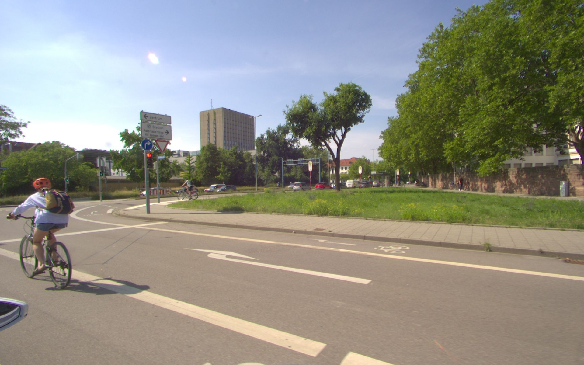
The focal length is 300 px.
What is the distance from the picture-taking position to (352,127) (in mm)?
30945

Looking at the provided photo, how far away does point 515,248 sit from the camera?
689 cm

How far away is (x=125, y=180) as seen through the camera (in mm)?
64470

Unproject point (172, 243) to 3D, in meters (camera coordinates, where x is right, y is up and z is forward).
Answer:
(-3.28, -1.46, 8.17)

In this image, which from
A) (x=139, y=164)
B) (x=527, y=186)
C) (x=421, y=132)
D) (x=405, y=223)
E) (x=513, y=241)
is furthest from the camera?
(x=139, y=164)

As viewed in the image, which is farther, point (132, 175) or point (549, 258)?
point (132, 175)

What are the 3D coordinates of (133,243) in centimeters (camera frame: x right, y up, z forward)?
(-438, -147, 821)

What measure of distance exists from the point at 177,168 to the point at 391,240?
61.6 meters

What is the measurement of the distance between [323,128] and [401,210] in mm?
16317

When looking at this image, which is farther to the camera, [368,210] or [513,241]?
[368,210]

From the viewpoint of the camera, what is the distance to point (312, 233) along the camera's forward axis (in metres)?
9.62

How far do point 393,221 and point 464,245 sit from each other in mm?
3741

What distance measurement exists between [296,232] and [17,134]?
74756mm

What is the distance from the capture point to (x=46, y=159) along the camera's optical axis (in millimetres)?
41297

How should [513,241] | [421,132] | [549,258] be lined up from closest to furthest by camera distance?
[549,258] < [513,241] < [421,132]

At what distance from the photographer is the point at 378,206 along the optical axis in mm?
14836

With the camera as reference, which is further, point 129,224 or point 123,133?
point 123,133

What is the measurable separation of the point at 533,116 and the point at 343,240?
24236mm

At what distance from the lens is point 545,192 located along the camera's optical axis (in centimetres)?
2475

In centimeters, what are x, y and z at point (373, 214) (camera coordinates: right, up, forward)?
(334, -105, 1224)

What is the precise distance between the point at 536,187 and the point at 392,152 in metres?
30.0

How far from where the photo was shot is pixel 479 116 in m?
24.1

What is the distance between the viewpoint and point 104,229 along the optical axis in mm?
10874
